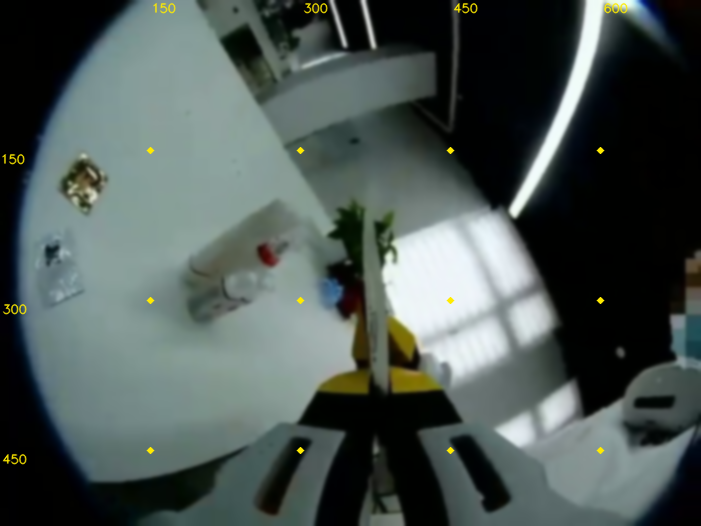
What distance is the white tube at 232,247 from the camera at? 0.23 m
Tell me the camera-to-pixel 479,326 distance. 2.15 m
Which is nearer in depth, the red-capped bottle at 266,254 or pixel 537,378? The red-capped bottle at 266,254
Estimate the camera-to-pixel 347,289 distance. 1.03 m
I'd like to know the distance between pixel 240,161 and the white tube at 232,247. 0.44 m
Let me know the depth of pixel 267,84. 1.96 m
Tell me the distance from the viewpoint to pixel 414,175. 2.71 m
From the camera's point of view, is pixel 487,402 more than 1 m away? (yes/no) Yes
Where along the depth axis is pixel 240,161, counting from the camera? 0.51 m
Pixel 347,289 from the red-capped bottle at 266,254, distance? 0.76 m
